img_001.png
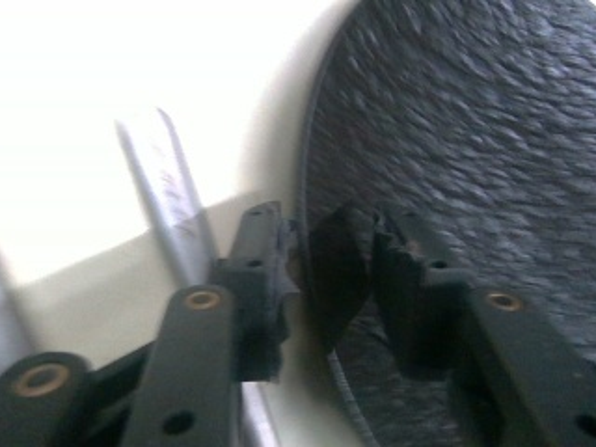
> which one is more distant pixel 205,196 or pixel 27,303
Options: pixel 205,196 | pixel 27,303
pixel 205,196
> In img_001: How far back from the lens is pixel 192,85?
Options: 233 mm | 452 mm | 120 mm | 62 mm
120 mm
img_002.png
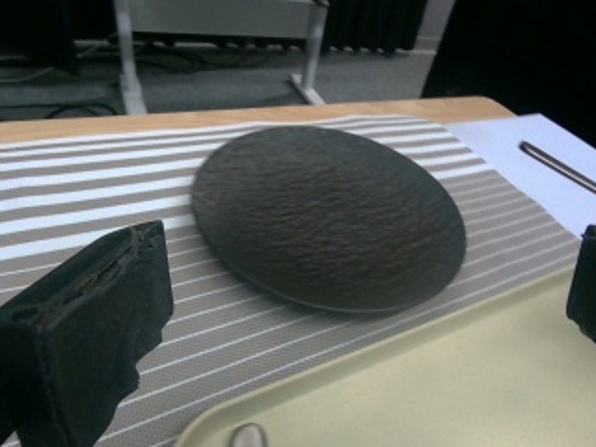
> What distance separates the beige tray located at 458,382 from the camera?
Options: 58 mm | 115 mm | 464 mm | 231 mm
231 mm
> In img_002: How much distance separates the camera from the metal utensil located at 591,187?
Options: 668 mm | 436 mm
436 mm
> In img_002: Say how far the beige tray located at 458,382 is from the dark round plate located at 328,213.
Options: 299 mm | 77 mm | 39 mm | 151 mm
151 mm
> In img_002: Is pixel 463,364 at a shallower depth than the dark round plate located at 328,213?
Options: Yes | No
Yes
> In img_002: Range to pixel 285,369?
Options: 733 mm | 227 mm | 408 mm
227 mm
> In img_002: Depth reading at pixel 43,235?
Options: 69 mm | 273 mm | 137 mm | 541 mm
273 mm
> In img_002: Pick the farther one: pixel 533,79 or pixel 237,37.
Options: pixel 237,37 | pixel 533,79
pixel 237,37
